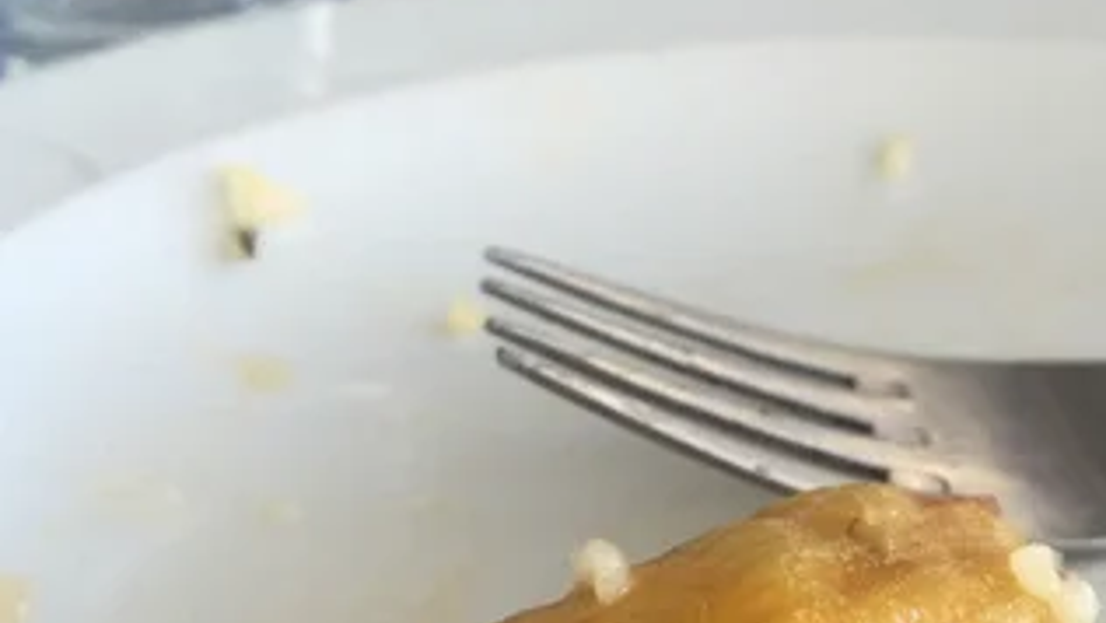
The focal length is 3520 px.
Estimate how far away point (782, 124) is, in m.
0.335
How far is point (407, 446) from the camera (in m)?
0.307
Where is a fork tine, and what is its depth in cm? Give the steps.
Location: (722, 411)
Opposite edges: (488, 327), (946, 484)
Size in pixels = √((946 − 488)² + (484 − 327)²) = 484 px
True size ≈ 4.2 cm
Distance = focal length × true size / size in pixels = 3520 × 4.2 / 484 = 30.5 cm
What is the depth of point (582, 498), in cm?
30.3
